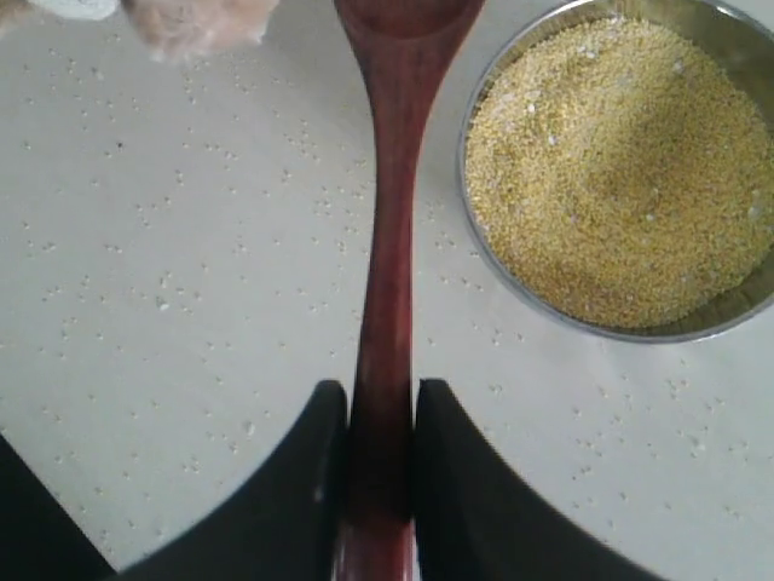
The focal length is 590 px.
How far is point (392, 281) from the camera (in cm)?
10.8
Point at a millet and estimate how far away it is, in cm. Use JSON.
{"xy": [617, 182], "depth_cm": 25.6}
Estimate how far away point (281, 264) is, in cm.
29.2
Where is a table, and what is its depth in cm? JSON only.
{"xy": [159, 304], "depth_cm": 29.4}
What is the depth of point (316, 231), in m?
0.293
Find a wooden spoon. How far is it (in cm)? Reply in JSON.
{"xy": [390, 218], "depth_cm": 11.3}
